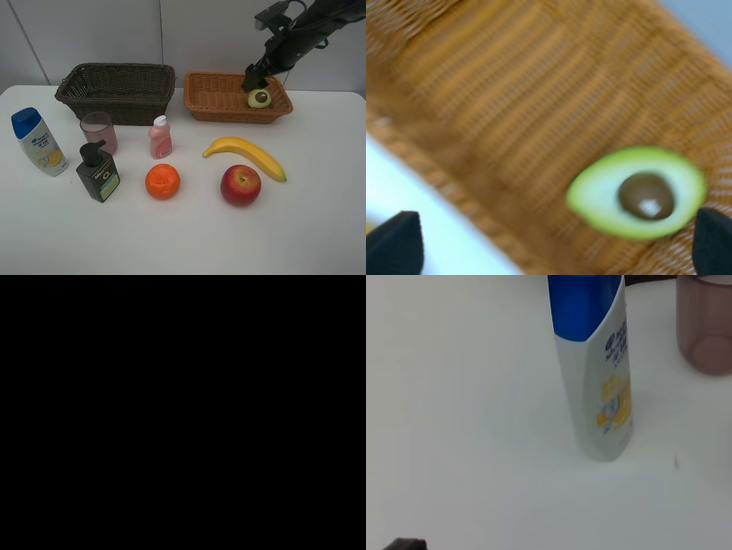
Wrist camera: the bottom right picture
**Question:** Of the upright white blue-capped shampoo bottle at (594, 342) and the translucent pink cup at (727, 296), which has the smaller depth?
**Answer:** The upright white blue-capped shampoo bottle.

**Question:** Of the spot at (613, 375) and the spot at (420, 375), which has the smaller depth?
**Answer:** The spot at (613, 375).

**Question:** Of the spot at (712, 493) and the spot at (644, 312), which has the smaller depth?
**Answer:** The spot at (712, 493).

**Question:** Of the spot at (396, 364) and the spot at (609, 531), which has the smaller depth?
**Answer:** The spot at (609, 531).

